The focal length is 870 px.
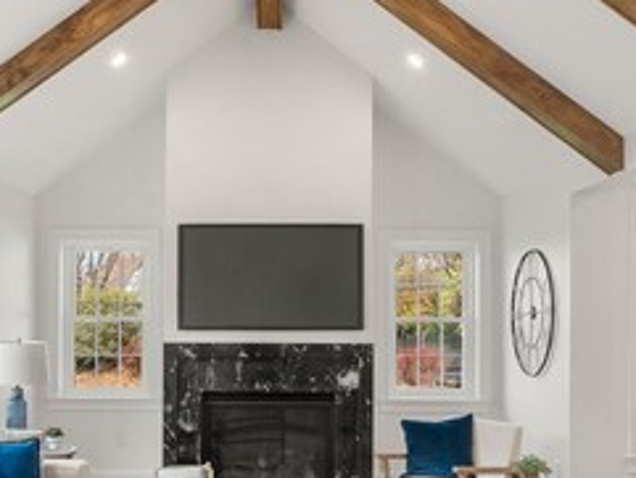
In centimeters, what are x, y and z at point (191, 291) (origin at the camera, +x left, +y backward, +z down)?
(92, -620, 39)

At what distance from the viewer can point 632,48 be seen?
4.11 m

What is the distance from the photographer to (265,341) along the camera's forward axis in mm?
6259

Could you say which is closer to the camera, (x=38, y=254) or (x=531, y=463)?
(x=531, y=463)

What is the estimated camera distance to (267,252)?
6.26 metres

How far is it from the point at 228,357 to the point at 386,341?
1405 mm

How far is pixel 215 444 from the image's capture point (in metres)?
6.20

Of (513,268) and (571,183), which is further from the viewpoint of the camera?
(513,268)

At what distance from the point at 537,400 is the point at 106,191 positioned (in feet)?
12.0

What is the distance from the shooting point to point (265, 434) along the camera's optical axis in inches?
245

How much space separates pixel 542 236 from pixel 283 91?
6.93 feet

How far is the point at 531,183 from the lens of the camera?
6.27m

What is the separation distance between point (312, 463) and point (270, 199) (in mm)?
1945

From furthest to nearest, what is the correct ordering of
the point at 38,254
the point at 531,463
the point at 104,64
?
the point at 38,254
the point at 104,64
the point at 531,463

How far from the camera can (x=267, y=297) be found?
6.24 metres

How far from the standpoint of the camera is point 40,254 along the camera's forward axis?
22.8 feet

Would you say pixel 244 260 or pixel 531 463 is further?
pixel 244 260

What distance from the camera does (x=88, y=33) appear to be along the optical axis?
16.2 ft

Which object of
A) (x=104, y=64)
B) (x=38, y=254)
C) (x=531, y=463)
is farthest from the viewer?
(x=38, y=254)

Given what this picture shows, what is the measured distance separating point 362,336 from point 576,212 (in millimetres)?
1720

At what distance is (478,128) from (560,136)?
107 centimetres

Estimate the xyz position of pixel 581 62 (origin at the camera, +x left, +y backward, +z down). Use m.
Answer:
(-1.30, -4.48, -0.86)

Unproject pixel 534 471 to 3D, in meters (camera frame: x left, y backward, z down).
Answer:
(-1.17, -4.74, 1.28)
